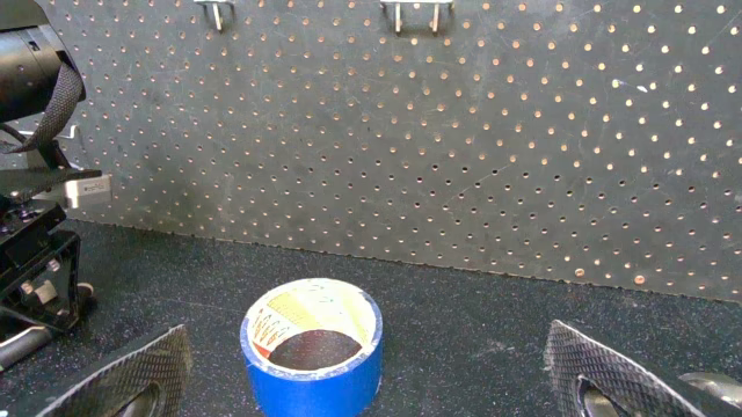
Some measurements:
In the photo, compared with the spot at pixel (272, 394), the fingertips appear higher.
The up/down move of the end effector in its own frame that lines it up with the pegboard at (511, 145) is 2.7 cm down.
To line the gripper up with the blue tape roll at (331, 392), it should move 2.4 cm left and 12.6 cm down.
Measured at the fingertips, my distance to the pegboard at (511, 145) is 26.3 cm.
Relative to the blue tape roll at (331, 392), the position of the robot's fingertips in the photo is higher.
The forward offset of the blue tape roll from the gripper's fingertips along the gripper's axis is 7.3 cm.
